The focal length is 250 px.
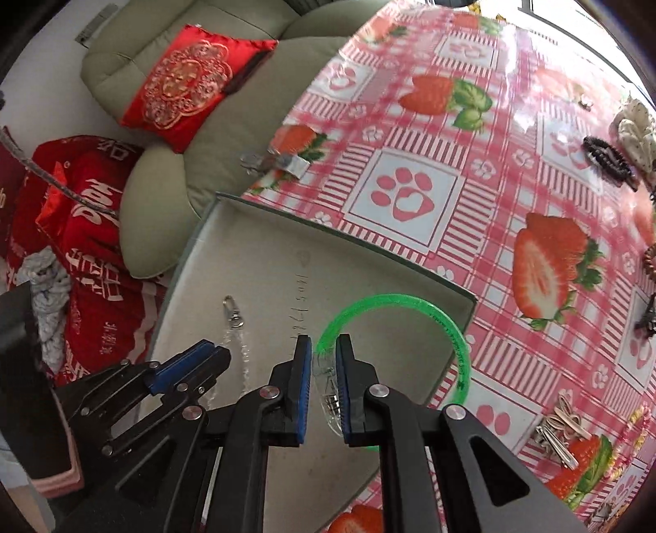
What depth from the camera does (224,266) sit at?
21.2 cm

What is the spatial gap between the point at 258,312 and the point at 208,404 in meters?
0.100

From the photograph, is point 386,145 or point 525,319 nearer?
point 525,319

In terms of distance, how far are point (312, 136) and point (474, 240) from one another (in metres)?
0.175

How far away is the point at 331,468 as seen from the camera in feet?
0.468

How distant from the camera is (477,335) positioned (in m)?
0.132

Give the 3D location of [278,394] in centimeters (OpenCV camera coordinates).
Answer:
(-1.4, 3.8, 7.6)

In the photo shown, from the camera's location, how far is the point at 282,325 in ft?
0.584

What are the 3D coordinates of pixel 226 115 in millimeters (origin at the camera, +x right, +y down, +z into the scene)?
(-211, -366, 447)

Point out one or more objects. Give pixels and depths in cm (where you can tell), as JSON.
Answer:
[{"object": "metal clip", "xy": [279, 162], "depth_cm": 21.8}, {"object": "chain", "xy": [236, 324]}, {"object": "tablecloth", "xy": [451, 123], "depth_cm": 16.2}, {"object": "white scrunchie", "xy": [638, 131]}, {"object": "green bangle", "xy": [431, 312]}]

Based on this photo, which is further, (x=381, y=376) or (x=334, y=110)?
(x=334, y=110)

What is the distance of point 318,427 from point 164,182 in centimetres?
59.8

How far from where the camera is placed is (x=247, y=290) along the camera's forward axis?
0.644ft

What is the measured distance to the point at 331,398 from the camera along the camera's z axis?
0.127m

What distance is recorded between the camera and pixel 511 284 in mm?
128

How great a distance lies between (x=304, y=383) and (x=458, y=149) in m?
0.192

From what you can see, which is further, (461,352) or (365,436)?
(461,352)

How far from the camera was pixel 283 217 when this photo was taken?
16.8cm
